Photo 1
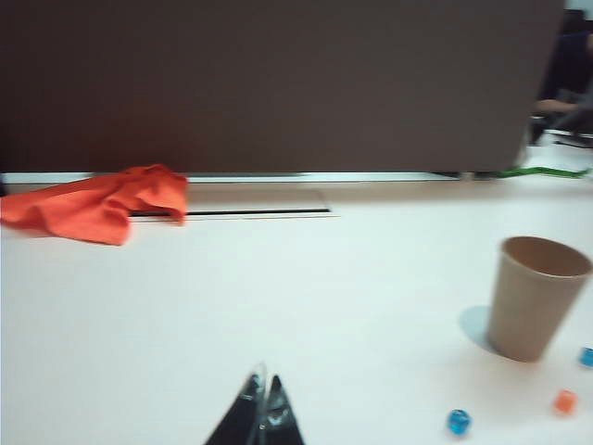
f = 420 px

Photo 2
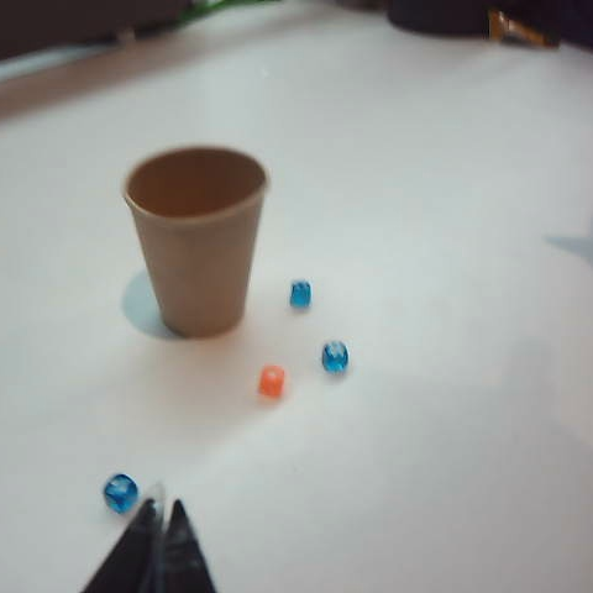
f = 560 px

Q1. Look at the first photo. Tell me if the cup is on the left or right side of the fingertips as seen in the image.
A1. right

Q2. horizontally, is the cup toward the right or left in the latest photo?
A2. left

